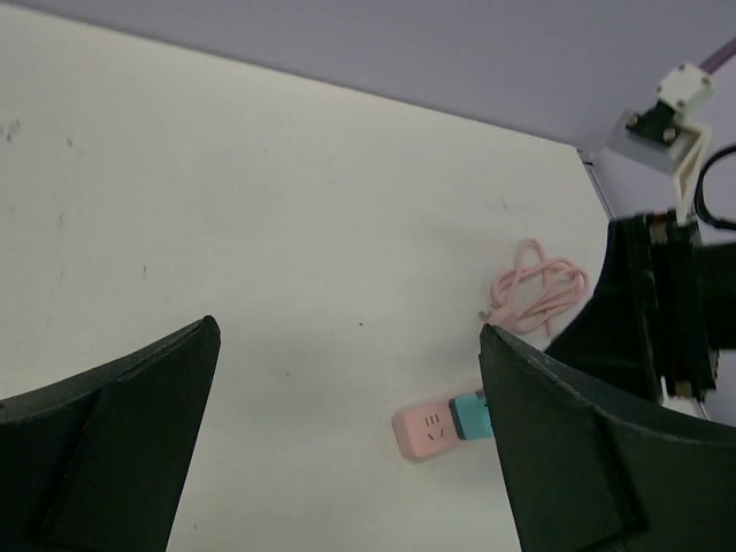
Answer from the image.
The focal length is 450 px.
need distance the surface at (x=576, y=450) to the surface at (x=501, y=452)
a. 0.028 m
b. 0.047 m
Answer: b. 0.047 m
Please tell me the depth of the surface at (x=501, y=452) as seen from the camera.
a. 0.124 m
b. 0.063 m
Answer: a. 0.124 m
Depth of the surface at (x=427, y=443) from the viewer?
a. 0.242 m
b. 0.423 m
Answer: b. 0.423 m
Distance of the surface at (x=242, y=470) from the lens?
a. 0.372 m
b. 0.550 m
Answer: a. 0.372 m
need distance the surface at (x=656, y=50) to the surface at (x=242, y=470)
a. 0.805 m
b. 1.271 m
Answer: a. 0.805 m
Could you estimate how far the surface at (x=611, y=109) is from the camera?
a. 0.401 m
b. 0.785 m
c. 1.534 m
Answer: b. 0.785 m
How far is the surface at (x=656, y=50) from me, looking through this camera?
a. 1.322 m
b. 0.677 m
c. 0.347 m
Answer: b. 0.677 m
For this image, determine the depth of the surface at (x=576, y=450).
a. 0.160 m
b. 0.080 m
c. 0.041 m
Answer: b. 0.080 m
